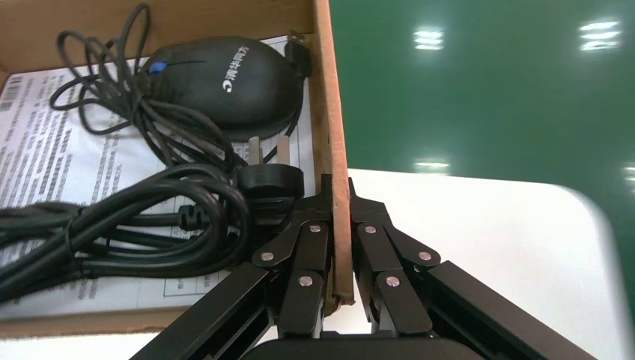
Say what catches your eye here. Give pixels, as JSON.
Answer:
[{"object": "black mouse", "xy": [216, 79]}, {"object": "white leaflet", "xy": [45, 150]}]

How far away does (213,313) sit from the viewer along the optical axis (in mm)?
79
